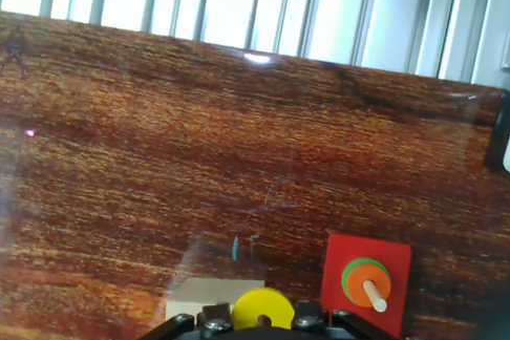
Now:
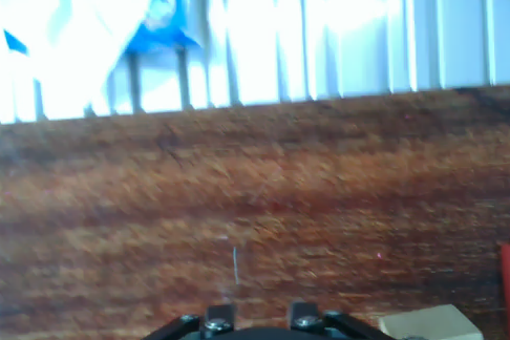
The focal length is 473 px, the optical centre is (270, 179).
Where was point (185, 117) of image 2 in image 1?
[37, 22]
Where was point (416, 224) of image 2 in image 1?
[249, 190]
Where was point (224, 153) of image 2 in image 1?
[70, 70]
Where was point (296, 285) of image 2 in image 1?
[112, 225]
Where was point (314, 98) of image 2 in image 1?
[175, 35]
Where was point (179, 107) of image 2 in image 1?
[37, 13]
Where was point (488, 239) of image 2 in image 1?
[317, 224]
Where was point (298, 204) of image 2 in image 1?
[134, 141]
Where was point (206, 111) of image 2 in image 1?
[61, 22]
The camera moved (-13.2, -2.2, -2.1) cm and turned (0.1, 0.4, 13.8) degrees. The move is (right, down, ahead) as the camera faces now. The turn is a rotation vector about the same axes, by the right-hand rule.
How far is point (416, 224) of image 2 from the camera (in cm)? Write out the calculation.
Match in image 1: (249, 190)
Lens distortion: small
With the camera's turn undone = (249, 190) rotated by (-0.1, -0.4, -13.8) degrees = (249, 196)
Shift in x = 249 - 416 = -167 px
Pixels from centre = 249 - 270 = -21 px
Depth = (focal length * move right - pixels from centre * move ahead) / shift = (473 * (-13.2) - (-21) * (-2.1)) / (-167) = (-6243.6 - 44.1) / (-167) = -6287.7 / (-167) = 37.7 cm
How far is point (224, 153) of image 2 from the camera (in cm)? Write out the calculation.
Match in image 1: (70, 70)
Lens distortion: small
With the camera's turn undone = (70, 70) rotated by (-0.1, -0.4, -13.8) degrees = (46, 122)
Shift in x = 46 - 224 = -178 px
Pixels from centre = 46 - 270 = -224 px
Depth = (focal length * move right - pixels from centre * move ahead) / shift = (473 * (-13.2) - (-224) * (-2.1)) / (-178) = (-6243.6 - 470.4) / (-178) = -6714 / (-178) = 37.7 cm
